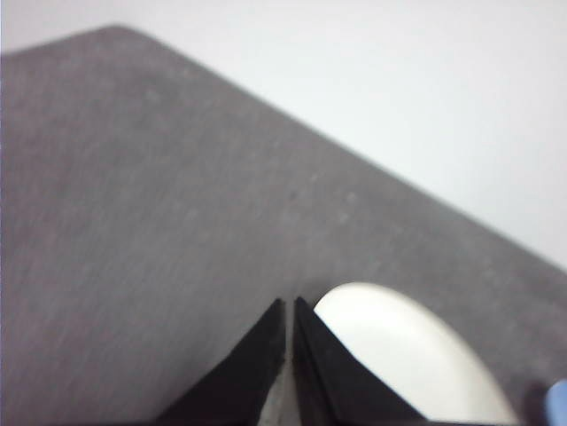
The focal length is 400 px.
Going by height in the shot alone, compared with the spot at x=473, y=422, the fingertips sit higher.
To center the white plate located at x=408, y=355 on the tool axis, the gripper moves 0.106 m right and 0.177 m down.
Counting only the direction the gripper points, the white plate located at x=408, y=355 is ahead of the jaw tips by 0.192 m.
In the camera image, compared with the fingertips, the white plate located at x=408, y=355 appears lower.
